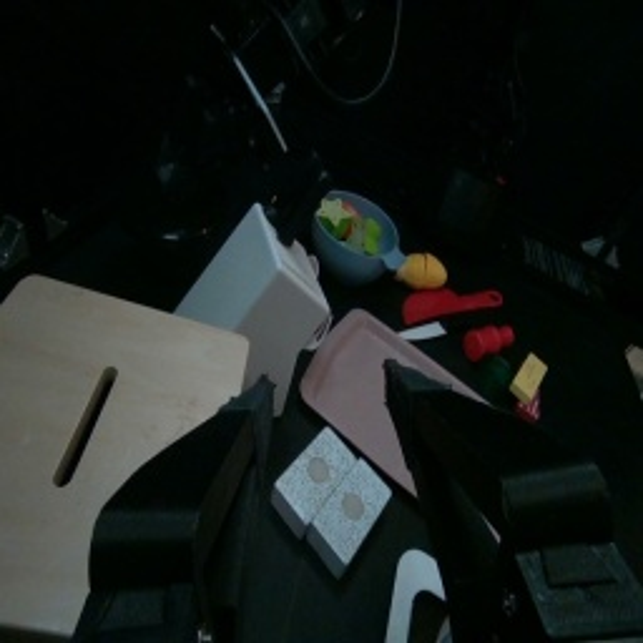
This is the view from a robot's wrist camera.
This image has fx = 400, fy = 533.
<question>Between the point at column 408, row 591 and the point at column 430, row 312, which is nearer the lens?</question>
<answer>point at column 408, row 591</answer>
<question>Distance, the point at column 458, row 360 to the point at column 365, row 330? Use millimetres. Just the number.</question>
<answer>127</answer>
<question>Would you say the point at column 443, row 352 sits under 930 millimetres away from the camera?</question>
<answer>Yes.</answer>
